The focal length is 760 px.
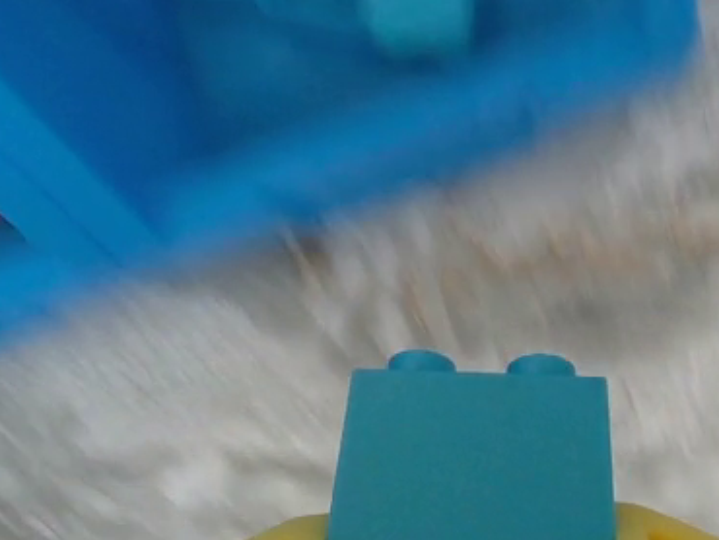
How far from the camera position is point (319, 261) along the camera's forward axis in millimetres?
247

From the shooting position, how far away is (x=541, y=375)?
90 millimetres

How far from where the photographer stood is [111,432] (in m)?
0.26

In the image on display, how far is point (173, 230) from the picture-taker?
0.20 metres

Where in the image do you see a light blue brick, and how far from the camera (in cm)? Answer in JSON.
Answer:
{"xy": [473, 502], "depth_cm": 8.2}

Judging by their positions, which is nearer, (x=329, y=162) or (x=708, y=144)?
(x=329, y=162)

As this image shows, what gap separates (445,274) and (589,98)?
0.08m

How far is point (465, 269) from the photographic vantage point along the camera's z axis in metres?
0.23

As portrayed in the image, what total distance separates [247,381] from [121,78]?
0.10 m

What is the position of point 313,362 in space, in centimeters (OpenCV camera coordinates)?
(-1.4, 2.9, 24.4)

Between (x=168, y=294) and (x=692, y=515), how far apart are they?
0.18m

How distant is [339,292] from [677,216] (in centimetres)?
10.7

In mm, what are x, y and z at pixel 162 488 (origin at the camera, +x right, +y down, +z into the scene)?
(-63, 70, 254)

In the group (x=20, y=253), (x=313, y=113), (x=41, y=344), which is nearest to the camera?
(x=20, y=253)

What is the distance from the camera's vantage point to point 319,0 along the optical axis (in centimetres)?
23.2

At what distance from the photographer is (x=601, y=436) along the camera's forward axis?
0.08m

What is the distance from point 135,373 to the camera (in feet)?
0.85

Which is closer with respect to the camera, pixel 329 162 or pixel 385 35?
pixel 329 162
